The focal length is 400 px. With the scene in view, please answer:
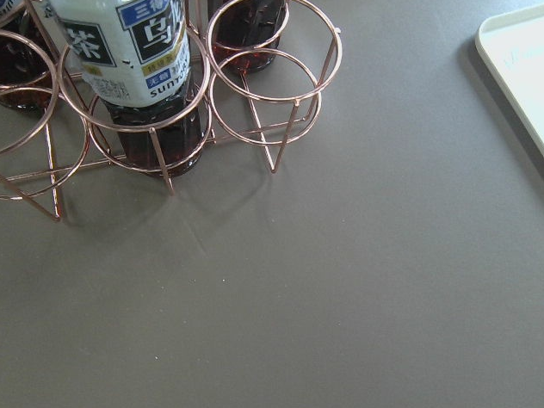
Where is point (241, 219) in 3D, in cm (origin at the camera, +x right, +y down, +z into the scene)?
(-2.6, 1.3, 33.6)

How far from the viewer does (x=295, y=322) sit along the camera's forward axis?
1.035ft

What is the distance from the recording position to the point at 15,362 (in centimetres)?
28.0

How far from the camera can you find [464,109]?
0.403 meters

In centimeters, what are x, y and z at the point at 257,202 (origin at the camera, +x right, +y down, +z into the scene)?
(-1.2, -0.1, 34.3)

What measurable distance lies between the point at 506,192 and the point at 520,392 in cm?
17.5

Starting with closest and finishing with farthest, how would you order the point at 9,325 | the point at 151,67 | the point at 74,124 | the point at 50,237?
the point at 151,67 < the point at 9,325 < the point at 50,237 < the point at 74,124

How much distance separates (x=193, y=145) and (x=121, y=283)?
0.120 metres

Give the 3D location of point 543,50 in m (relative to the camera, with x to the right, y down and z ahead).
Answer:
(0.300, -0.170, 0.441)

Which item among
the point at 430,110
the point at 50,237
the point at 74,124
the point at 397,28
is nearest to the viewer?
the point at 50,237

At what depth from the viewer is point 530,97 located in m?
0.417

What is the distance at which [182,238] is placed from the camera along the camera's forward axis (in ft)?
1.064

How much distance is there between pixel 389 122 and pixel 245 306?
21.9 centimetres

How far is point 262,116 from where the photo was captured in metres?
0.369

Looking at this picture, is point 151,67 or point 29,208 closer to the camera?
point 151,67

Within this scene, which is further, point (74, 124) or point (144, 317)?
point (74, 124)

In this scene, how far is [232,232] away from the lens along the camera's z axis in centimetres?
33.1

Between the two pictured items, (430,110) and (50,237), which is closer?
(50,237)

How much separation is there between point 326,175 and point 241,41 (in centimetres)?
13.3

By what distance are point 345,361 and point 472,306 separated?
4.80 inches

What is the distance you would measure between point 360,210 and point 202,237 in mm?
139

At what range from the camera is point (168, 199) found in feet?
1.092

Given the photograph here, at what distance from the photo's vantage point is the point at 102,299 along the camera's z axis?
302mm
